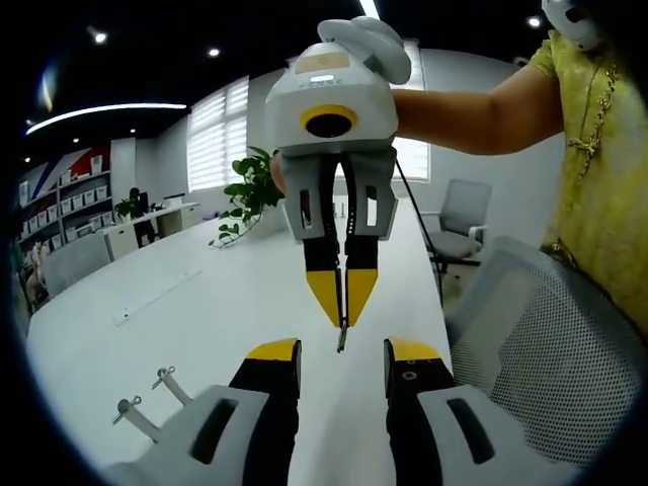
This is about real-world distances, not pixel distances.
measured distance the point at (178, 141) to the point at (297, 109)	492.9 cm
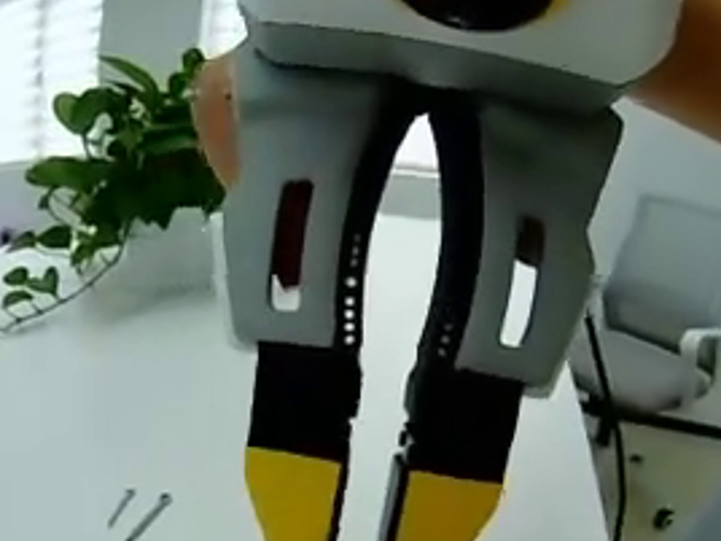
measured distance the point at (456, 208) to the point at (447, 176)	0.9 cm
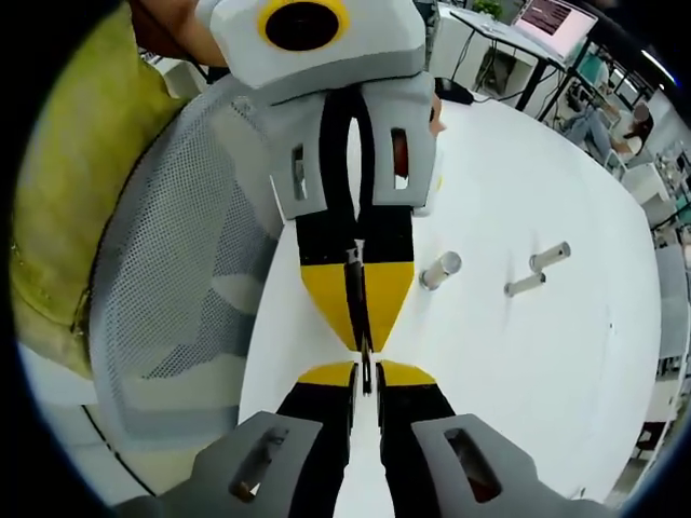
measured distance the point at (430, 225) to the point at (472, 179)	11.1 cm
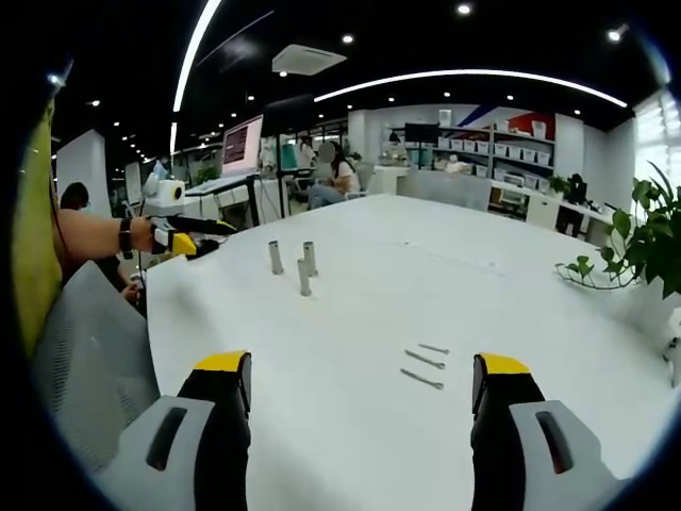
measured distance the point at (519, 125) to the point at (188, 341)	600.7 cm
